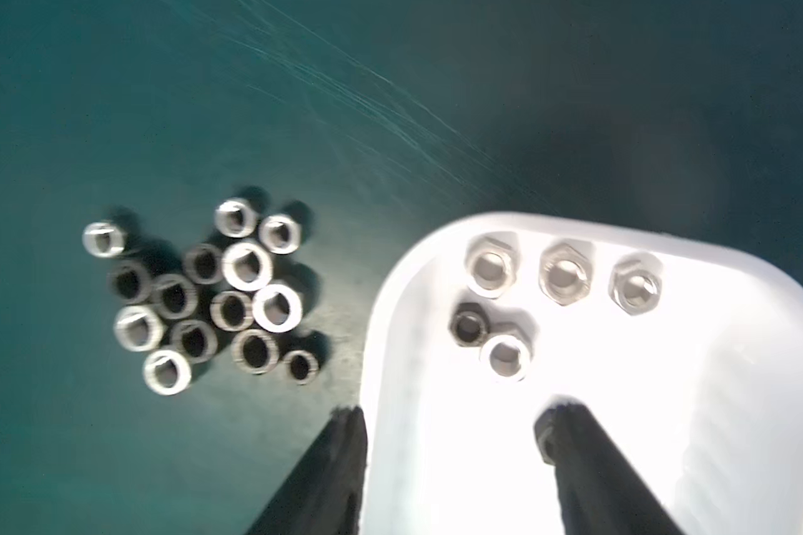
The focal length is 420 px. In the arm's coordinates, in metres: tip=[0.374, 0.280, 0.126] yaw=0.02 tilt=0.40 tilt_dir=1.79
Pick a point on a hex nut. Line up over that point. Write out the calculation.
Hex nut: at (565, 269)
Spot straight below the gripper: (468, 306)
Offset right in the image ≈ 0.044 m
Offset up in the image ≈ 0.017 m
Image right, in the arm's axes = (cos(yaw), sin(yaw)) = (cos(0.02), sin(0.02)) = (1.000, 0.020)
Image up, in the arm's axes = (-sin(yaw), cos(yaw)) = (-0.020, 1.000)
Move = offset right × image right + offset up × image up = 0.044 × (1.000, 0.020) + 0.017 × (-0.020, 1.000) = (0.044, 0.018) m
New position = tip + move = (0.374, 0.280) + (0.044, 0.018) = (0.418, 0.298) m
Length of the move = √(0.044² + 0.018²) = 0.048 m
Lined up already (within 0.02 m)? 0.048 ≥ 0.02, so no
